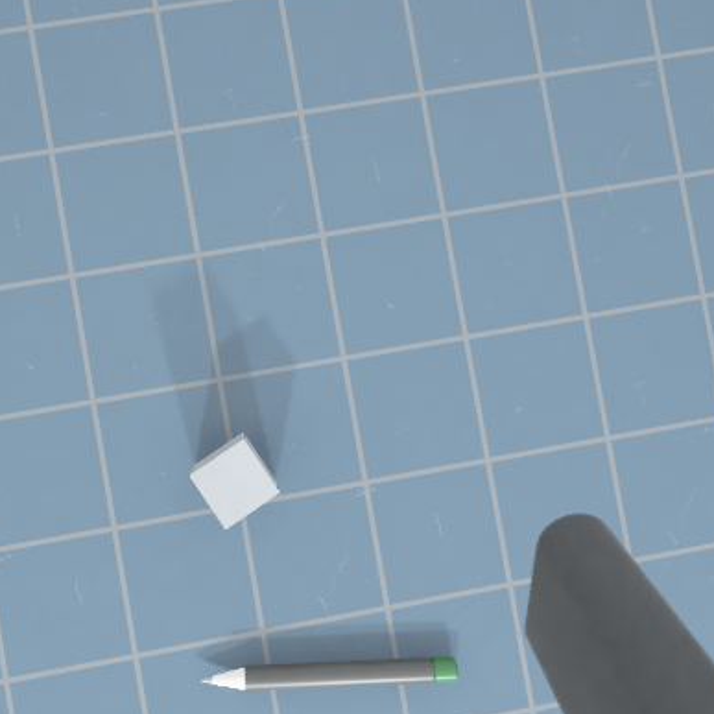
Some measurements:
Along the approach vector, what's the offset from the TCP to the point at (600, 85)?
26.2 cm.
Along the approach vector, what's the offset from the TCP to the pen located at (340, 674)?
15.7 cm.
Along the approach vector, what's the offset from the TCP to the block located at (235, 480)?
16.3 cm.
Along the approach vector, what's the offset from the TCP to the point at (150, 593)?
17.6 cm.
